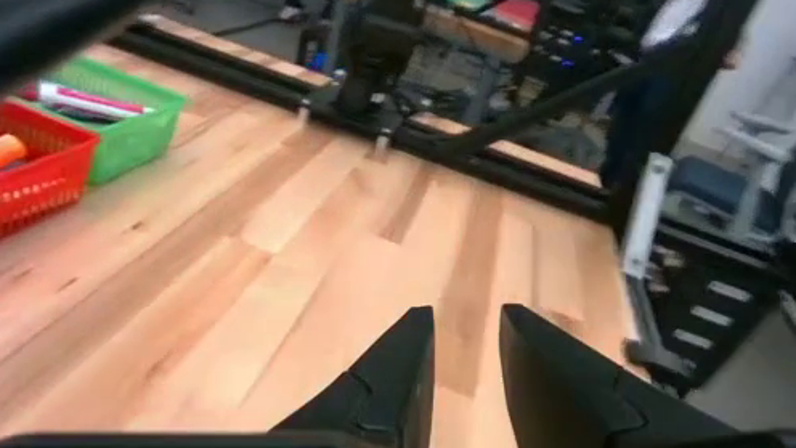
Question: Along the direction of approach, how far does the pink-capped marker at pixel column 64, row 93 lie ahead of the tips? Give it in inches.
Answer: 13.0 inches

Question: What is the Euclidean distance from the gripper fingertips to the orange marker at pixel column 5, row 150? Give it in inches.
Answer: 15.9 inches

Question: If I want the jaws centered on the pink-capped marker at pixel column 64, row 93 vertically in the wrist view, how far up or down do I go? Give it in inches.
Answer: 1.0 inches up

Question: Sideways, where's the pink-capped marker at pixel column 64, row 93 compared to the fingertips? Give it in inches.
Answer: 11.7 inches left

